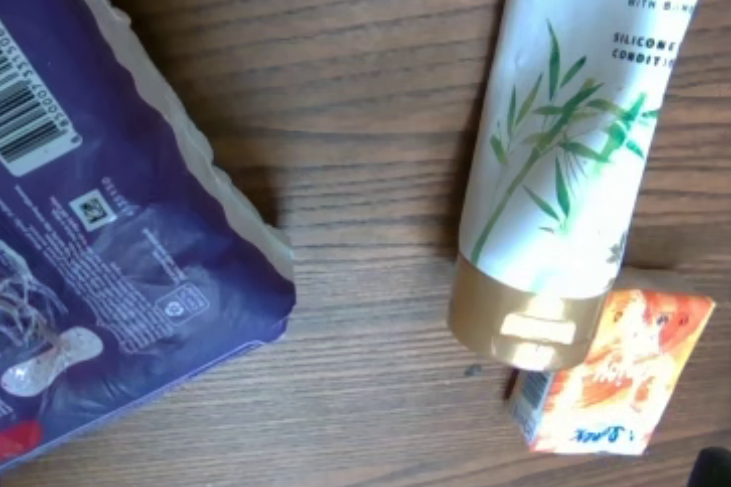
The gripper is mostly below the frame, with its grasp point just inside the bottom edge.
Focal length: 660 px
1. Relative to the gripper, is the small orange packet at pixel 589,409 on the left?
no
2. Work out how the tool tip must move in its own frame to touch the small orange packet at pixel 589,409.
9.9 centimeters right / 9.0 centimeters down / 12.6 centimeters forward
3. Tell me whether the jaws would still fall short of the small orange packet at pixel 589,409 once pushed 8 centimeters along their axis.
yes
